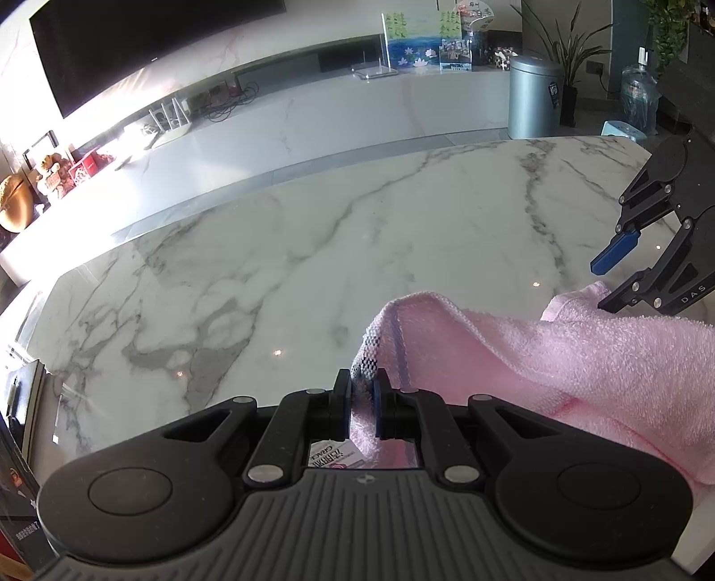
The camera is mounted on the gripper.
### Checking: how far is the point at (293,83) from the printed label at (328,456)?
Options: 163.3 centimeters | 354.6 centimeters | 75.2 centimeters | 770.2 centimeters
163.3 centimeters

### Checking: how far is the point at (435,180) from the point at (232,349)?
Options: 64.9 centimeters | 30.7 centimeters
30.7 centimeters

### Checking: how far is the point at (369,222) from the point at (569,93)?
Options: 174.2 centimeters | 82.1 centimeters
174.2 centimeters

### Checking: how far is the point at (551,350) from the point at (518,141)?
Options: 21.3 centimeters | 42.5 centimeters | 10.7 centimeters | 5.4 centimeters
42.5 centimeters

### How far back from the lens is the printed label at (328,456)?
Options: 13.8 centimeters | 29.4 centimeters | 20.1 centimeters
20.1 centimeters

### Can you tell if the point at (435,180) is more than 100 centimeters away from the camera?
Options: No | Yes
No

